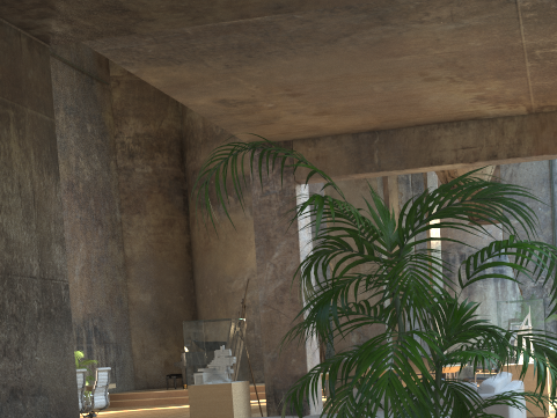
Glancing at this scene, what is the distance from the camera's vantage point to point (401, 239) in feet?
12.3

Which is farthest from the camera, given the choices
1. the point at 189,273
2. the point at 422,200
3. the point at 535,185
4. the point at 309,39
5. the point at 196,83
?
the point at 189,273

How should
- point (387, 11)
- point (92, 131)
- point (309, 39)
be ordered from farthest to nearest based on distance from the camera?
point (92, 131) → point (309, 39) → point (387, 11)

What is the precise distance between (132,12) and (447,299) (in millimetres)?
3838

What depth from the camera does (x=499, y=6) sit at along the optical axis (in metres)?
9.09

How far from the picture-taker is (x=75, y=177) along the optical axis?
27088mm

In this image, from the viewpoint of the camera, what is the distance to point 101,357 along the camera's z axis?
1064 inches

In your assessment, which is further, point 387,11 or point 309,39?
point 309,39

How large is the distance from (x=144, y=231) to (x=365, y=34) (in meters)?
20.5

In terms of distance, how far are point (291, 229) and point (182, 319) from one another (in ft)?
53.9

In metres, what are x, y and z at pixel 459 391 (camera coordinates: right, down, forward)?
(0.70, 0.69, 3.85)

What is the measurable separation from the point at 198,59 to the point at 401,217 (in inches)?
266

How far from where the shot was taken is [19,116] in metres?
7.05

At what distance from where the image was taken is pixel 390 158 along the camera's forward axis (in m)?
13.6

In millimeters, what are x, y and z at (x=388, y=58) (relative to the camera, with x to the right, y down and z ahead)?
(1087, -1436, 10455)

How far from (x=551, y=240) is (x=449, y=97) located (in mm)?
7885

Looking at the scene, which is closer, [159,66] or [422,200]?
[422,200]

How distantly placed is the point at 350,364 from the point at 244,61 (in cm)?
723

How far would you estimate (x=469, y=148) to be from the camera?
13297 mm

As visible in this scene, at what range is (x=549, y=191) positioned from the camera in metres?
19.2

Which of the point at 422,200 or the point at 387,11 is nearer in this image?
the point at 422,200

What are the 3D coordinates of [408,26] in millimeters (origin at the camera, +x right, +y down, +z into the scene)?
(1157, -1579, 9495)

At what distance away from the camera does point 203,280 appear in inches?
1147
